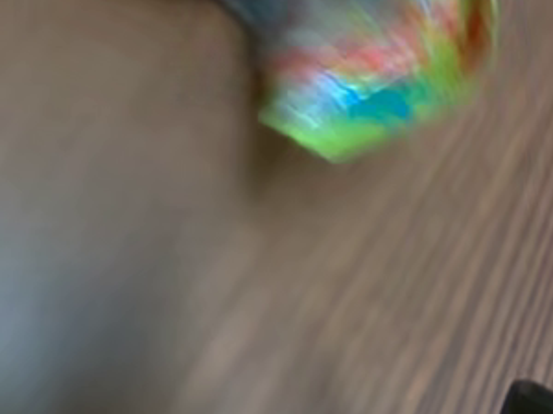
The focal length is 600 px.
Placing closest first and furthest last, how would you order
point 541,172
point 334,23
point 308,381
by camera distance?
1. point 334,23
2. point 308,381
3. point 541,172

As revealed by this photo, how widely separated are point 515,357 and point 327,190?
0.249ft

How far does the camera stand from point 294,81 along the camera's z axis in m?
0.141

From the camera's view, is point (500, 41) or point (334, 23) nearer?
point (334, 23)

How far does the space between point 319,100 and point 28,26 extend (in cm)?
9.3

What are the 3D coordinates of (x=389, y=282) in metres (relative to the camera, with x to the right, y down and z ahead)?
(0.033, 0.022, 0.187)

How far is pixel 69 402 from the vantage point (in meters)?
0.142

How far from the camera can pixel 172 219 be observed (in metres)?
0.166

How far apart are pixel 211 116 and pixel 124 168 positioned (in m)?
0.032

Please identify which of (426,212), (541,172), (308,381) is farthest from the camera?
(541,172)

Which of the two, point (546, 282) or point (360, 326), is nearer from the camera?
point (360, 326)

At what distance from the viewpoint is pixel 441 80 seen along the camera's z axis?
145 mm

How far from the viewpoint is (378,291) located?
0.604ft

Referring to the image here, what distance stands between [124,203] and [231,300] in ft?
0.131

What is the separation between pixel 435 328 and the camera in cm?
18.8

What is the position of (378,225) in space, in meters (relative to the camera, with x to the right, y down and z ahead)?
(0.030, 0.006, 0.191)

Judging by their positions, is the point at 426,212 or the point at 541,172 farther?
the point at 541,172

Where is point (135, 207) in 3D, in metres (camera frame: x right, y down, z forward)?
(-0.039, 0.000, 0.163)

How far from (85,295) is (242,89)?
0.080 m

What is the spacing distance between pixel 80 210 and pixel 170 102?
44mm

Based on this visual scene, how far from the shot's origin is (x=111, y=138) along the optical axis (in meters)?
0.167

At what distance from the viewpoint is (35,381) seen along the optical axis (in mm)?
140

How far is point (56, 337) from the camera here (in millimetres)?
145
